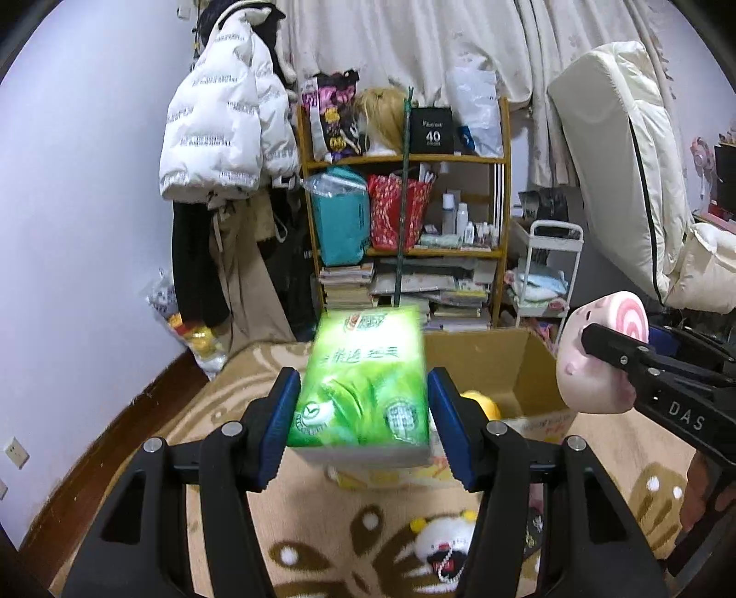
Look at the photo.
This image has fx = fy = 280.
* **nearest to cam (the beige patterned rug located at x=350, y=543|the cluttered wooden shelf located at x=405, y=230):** the beige patterned rug
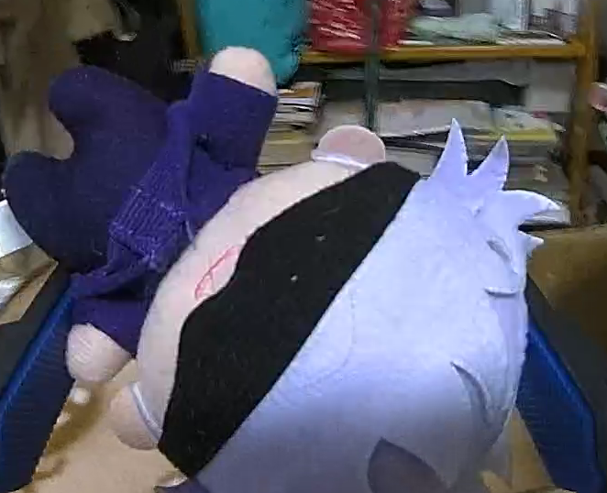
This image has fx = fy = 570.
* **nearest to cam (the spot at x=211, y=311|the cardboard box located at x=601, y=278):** the spot at x=211, y=311
